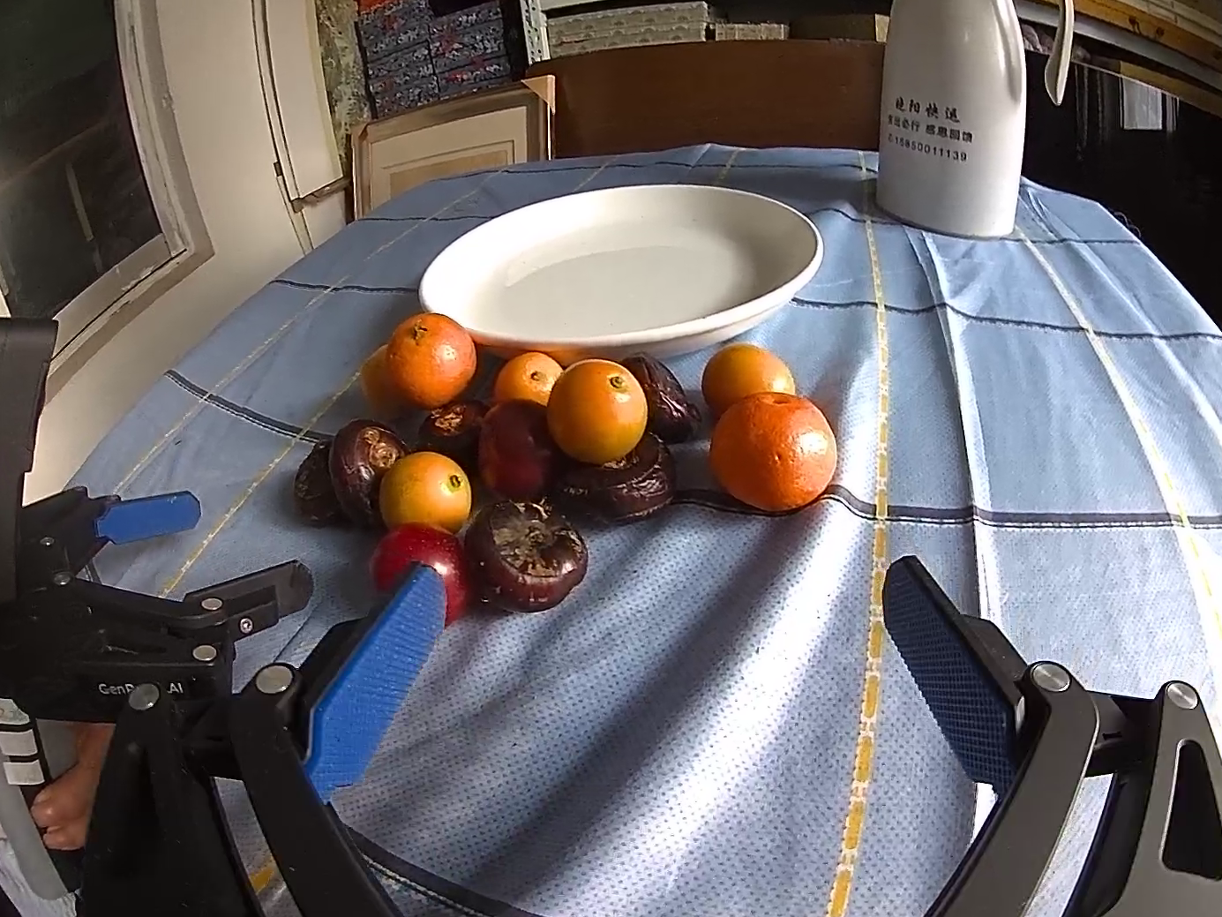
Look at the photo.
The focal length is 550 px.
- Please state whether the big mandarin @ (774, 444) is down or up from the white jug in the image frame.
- Down
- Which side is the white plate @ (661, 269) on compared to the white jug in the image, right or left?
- Left
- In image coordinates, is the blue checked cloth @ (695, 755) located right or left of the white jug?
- Left
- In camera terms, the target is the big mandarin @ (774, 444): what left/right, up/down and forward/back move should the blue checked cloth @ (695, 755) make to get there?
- Right: 0.029 m, then up: 0.085 m, then forward: 0.055 m
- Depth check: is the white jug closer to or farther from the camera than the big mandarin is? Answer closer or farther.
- Farther
